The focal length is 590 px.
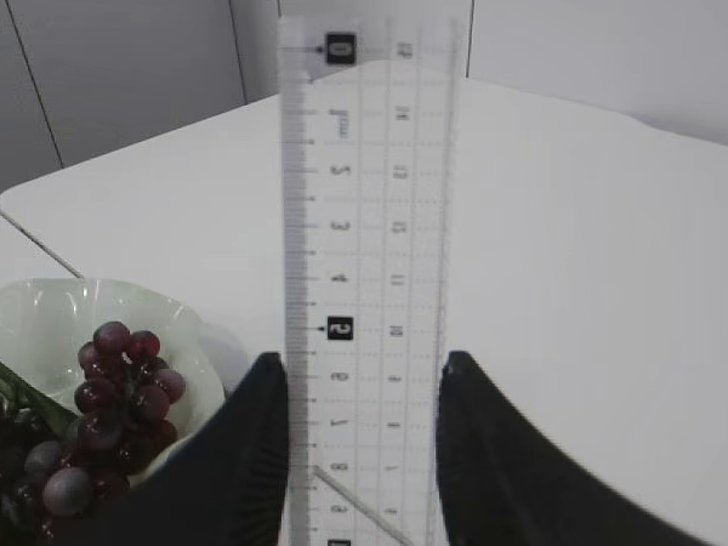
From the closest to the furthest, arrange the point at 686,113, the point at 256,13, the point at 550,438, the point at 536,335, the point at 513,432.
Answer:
the point at 513,432, the point at 550,438, the point at 536,335, the point at 686,113, the point at 256,13

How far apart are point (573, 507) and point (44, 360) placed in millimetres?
391

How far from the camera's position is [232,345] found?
423 millimetres

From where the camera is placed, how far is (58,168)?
108.8cm

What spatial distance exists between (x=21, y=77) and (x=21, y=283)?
2.497 ft

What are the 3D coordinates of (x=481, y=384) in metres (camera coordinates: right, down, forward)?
(0.020, 0.019, 0.103)

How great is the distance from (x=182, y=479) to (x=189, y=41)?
1.26m

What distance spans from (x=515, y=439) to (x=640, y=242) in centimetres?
47.5

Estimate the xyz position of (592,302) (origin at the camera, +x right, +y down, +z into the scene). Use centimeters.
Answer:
(16.9, 2.2, 44.3)

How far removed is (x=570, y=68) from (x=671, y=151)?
19.3 cm

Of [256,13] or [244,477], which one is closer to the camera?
[244,477]

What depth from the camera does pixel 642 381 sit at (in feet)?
1.24

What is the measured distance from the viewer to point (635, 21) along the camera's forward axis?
2.267 ft

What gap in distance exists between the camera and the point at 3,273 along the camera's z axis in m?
0.51

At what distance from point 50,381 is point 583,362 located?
34.1 cm

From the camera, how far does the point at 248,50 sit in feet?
4.19

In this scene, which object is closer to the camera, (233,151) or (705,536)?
(705,536)

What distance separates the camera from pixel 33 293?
0.39 m

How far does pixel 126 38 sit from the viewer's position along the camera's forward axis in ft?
3.58

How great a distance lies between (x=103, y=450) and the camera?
275 millimetres

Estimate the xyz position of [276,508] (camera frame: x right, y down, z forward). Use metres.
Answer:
(-0.014, 0.038, 0.100)

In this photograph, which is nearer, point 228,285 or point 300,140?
point 300,140

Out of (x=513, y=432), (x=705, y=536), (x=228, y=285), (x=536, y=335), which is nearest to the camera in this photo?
(x=513, y=432)
